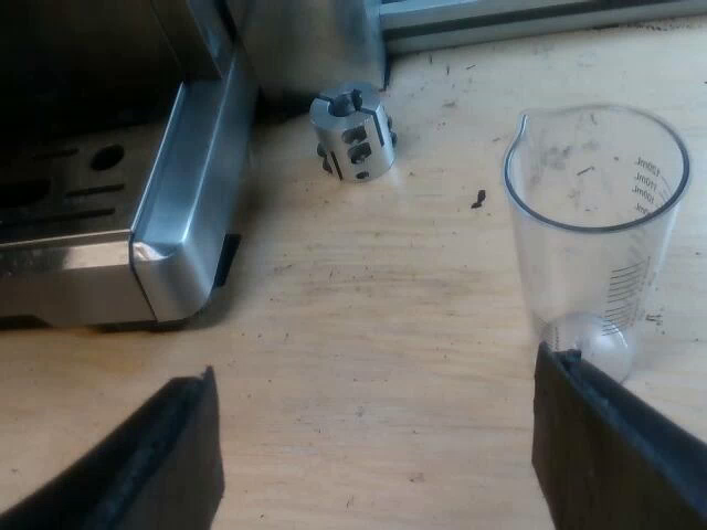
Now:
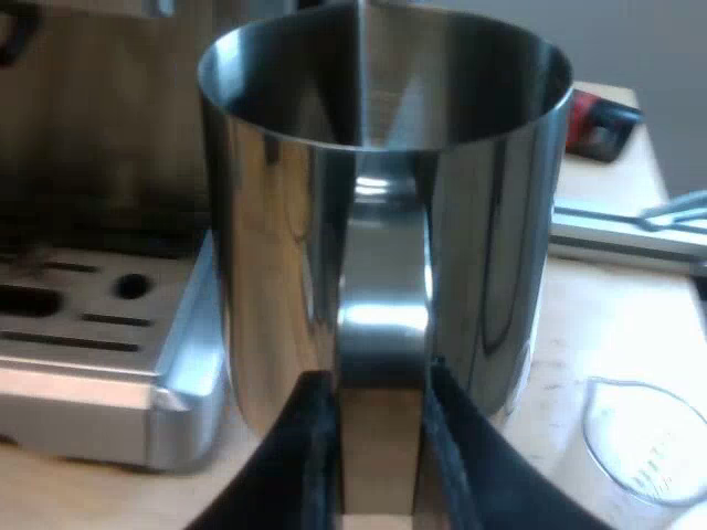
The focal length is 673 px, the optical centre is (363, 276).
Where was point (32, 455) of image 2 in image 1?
[71, 333]
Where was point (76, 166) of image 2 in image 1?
[39, 58]
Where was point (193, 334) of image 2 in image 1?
[165, 188]
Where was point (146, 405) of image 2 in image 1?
[125, 260]
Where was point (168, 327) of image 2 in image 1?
[140, 186]
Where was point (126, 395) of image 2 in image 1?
[107, 255]
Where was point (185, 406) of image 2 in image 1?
[162, 255]
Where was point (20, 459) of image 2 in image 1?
[61, 339]
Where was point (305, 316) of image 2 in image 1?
out of view
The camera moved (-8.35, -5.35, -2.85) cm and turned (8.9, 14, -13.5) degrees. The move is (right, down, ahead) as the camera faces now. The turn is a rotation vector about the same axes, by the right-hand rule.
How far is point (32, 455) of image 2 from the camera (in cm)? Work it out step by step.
Match in image 1: (71, 333)
Lens distortion: small
Corrected for the turn = (71, 333) rotated by (-8.9, -14, 13.5) degrees = (-180, 353)
Parallax in x = -180 − 32 = -212 px
Pixels from centre = -180 − 363 = -543 px
Depth = (focal length × move right − pixels from centre × move ahead) ÷ parallax = (673 × (-8.35) − (-543) × (-2.85)) ÷ (-212) = (-5619.55 − 1547.55) ÷ (-212) = -7167.1 ÷ (-212) = 33.8 cm
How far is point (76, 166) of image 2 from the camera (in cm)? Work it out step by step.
Match in image 1: (39, 58)
Lens distortion: small
Corrected for the turn = (39, 58) rotated by (-8.9, -14, 13.5) degrees = (-112, 49)
Parallax in x = -112 − 76 = -188 px
Pixels from centre = -112 − 363 = -475 px
Depth = (focal length × move right − pixels from centre × move ahead) ÷ parallax = (673 × (-8.35) − (-475) × (-2.85)) ÷ (-188) = (-5619.55 − 1353.75) ÷ (-188) = -6973.3 ÷ (-188) = 37.1 cm
